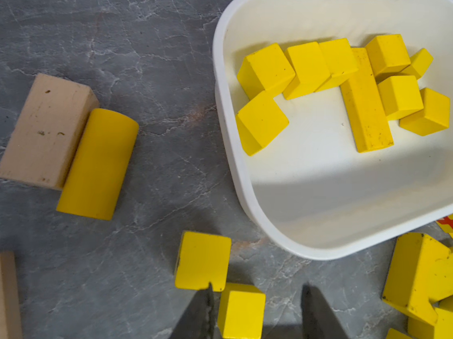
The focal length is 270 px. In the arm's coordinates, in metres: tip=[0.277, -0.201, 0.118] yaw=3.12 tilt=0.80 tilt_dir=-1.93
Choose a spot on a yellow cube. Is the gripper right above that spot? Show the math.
Yellow cube: at (205, 250)
Going straight down, the gripper lands at: (213, 275)
Error right in the image ≈ -0.005 m
Error up in the image ≈ 0.013 m
Image right, in the arm's axes = (cos(yaw), sin(yaw)) = (cos(3.12), sin(3.12)) = (-1.000, 0.022)
Image up, in the arm's axes = (-sin(yaw), cos(yaw)) = (-0.022, -1.000)
Move = error right · image right + error up · image up = -0.005 · (-1.000, 0.022) + 0.013 · (-0.022, -1.000) = (0.005, -0.013) m
New position = tip + move = (0.277, -0.201) + (0.005, -0.013) = (0.282, -0.214) m
Distance to move = √(0.005² + (-0.013)²) = 0.014 m
Lined up (within 0.02 m)? 0.014 < 0.02, so yes
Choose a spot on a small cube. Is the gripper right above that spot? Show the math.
Small cube: at (427, 122)
Going straight down, the gripper lands at: (213, 275)
Error right in the image ≈ 0.191 m
Error up in the image ≈ 0.112 m
Image right, in the arm's axes = (cos(yaw), sin(yaw)) = (cos(3.12), sin(3.12)) = (-1.000, 0.022)
Image up, in the arm's axes = (-sin(yaw), cos(yaw)) = (-0.022, -1.000)
Move = error right · image right + error up · image up = 0.191 · (-1.000, 0.022) + 0.112 · (-0.022, -1.000) = (-0.193, -0.108) m
New position = tip + move = (0.277, -0.201) + (-0.193, -0.108) = (0.084, -0.309) m
Distance to move = √((-0.193)² + (-0.108)²) = 0.221 m
Lined up (within 0.02 m)? 0.221 ≥ 0.02, so no
